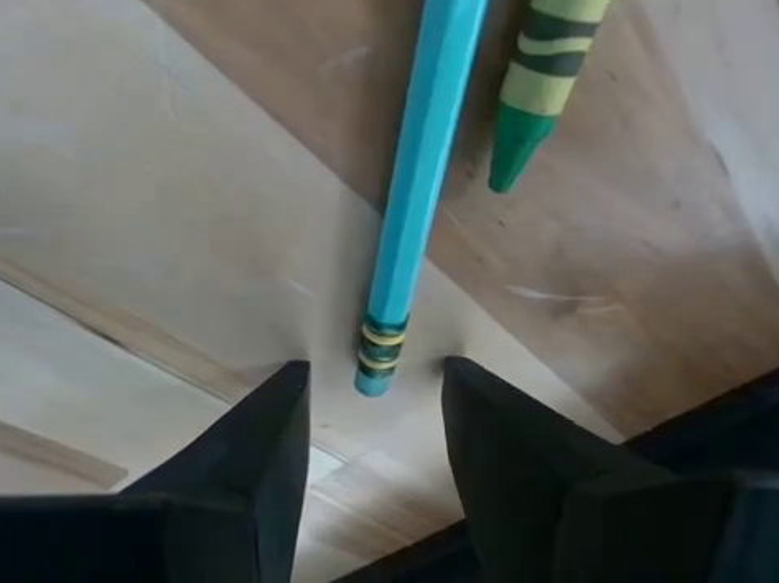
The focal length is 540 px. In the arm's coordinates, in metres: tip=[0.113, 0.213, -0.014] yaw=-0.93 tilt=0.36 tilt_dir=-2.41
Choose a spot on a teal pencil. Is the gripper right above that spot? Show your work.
Teal pencil: at (420, 186)
Going straight down, the gripper lands at: (375, 379)
Error right in the picture ≈ 0.004 m
Error up in the picture ≈ 0.047 m
Picture right, in the arm's axes = (cos(yaw), sin(yaw)) = (cos(-0.93), sin(-0.93)) = (0.598, -0.802)
Picture up, in the arm's axes = (-sin(yaw), cos(yaw)) = (0.802, 0.598)
Move = error right × picture right + error up × picture up = 0.004 × (0.598, -0.802) + 0.047 × (0.802, 0.598) = (0.040, 0.025) m
New position = tip + move = (0.113, 0.213) + (0.040, 0.025) = (0.153, 0.238) m
Length of the move = √(0.040² + 0.025²) = 0.047 m
Lined up (within 0.02 m)? 0.047 ≥ 0.02, so no
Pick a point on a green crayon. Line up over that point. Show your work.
Green crayon: at (539, 89)
Going straight down, the gripper lands at: (375, 379)
Error right in the picture ≈ 0.016 m
Error up in the picture ≈ 0.060 m
Picture right, in the arm's axes = (cos(yaw), sin(yaw)) = (cos(-0.93), sin(-0.93)) = (0.598, -0.802)
Picture up, in the arm's axes = (-sin(yaw), cos(yaw)) = (0.802, 0.598)
Move = error right × picture right + error up × picture up = 0.016 × (0.598, -0.802) + 0.060 × (0.802, 0.598) = (0.058, 0.023) m
New position = tip + move = (0.113, 0.213) + (0.058, 0.023) = (0.171, 0.236) m
Length of the move = √(0.058² + 0.023²) = 0.062 m
Lined up to begin with (within 0.02 m)? 0.062 ≥ 0.02, so no
